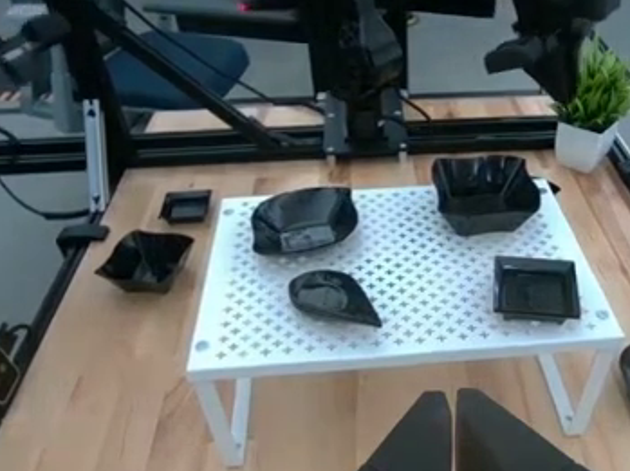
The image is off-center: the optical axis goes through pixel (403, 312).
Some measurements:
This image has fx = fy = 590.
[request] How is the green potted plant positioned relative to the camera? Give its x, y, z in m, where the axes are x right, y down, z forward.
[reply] [0.266, -0.274, 0.765]
